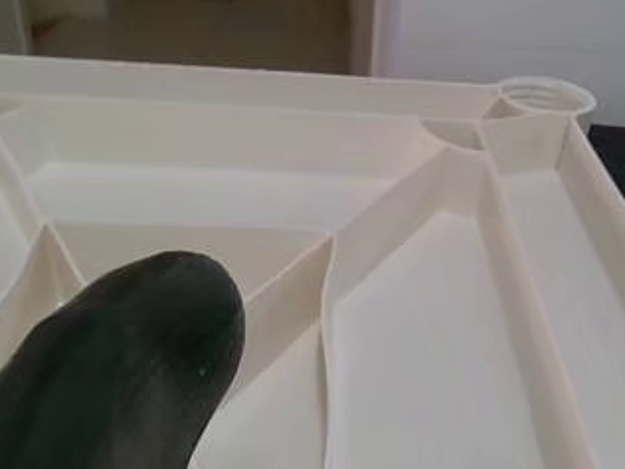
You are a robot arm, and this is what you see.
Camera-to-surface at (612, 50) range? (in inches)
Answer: 18.6
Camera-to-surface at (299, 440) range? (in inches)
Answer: 9.0
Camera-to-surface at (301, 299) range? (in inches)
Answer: 10.9
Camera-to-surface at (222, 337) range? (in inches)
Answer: 3.9
